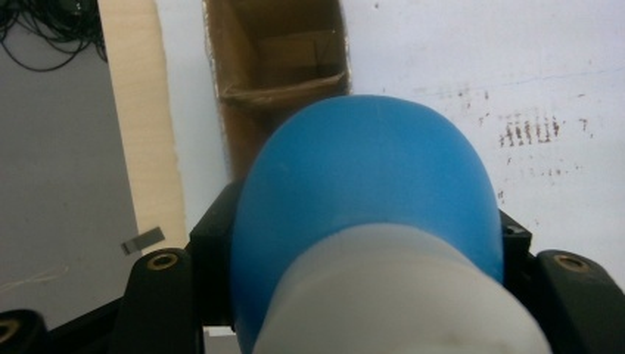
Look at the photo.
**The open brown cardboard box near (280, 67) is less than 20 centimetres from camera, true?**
no

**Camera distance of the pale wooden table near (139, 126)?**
44.3 centimetres, roughly.

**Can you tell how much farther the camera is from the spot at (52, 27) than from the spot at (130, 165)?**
That's about 60.6 centimetres.

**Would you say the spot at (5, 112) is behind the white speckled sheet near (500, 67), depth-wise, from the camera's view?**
yes

